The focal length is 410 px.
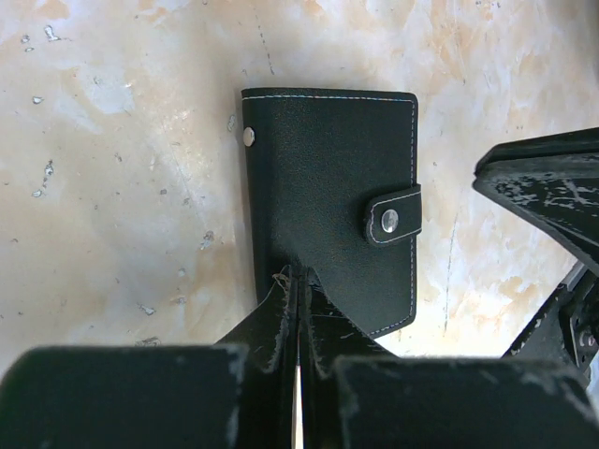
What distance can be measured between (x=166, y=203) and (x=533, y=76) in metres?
0.250

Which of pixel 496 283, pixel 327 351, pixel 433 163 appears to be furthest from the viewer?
pixel 496 283

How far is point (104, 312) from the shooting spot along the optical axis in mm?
129

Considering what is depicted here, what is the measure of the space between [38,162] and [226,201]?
0.060 m

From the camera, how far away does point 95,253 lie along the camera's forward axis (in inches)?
4.92

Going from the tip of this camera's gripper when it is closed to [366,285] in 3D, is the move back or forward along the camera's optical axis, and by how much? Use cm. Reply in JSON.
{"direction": "forward", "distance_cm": 2.6}

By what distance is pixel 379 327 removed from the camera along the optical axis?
0.183 metres

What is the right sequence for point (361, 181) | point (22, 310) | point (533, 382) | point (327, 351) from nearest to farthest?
point (533, 382), point (327, 351), point (22, 310), point (361, 181)

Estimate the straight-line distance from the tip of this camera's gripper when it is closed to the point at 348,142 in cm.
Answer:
5.6

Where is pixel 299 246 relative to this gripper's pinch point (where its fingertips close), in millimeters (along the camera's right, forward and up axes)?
(0, 7, 11)

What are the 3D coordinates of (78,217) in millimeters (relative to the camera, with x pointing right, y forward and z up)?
(-67, 121, 2)

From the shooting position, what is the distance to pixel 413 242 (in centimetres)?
18.8

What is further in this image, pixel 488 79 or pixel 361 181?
pixel 488 79

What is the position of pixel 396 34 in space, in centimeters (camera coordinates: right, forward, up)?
(4.5, 18.8, 8.9)

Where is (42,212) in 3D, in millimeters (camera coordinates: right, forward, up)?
(-74, 116, 3)

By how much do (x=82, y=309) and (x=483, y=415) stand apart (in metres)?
0.125

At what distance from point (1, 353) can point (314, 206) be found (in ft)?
0.359

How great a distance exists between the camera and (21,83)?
11.0 centimetres

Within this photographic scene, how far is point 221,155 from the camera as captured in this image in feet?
0.476

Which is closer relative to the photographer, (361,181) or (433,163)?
(361,181)

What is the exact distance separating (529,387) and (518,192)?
104 mm

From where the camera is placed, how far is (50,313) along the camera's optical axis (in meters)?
0.120

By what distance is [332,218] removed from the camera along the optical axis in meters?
0.162

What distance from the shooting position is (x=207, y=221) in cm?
14.5

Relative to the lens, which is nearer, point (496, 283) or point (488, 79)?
point (488, 79)

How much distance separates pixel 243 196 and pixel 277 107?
3.5 centimetres

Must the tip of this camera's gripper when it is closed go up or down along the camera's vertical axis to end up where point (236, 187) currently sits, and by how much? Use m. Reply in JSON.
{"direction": "up", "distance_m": 0.033}
